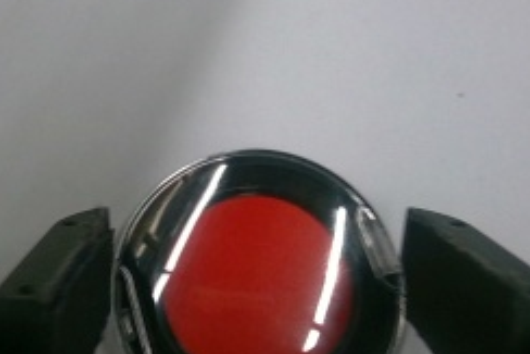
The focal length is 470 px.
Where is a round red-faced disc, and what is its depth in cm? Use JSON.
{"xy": [257, 300], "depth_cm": 9.0}
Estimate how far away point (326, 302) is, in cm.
8.7
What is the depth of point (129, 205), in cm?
11.7
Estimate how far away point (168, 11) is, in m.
0.135
